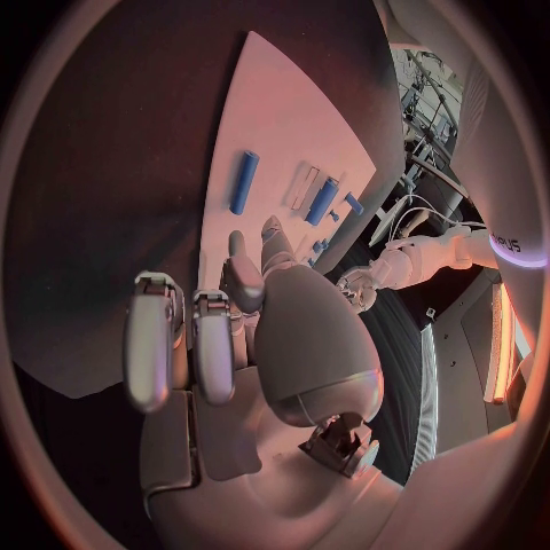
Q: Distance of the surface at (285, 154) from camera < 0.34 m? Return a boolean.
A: true
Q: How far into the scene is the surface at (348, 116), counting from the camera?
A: approx. 0.154 m
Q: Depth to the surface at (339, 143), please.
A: approx. 0.180 m
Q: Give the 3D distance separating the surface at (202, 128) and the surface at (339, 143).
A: approx. 0.186 m
